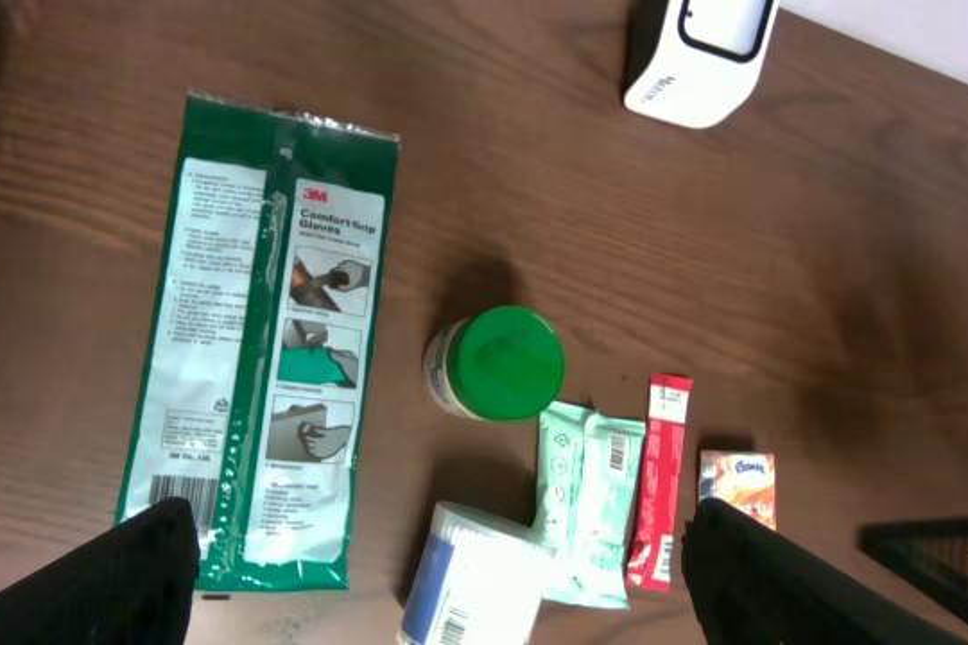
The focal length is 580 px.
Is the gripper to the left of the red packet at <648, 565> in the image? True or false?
True
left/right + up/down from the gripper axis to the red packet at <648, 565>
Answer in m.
0.151 m to the right and 0.270 m down
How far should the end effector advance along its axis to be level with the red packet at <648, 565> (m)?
0.229 m
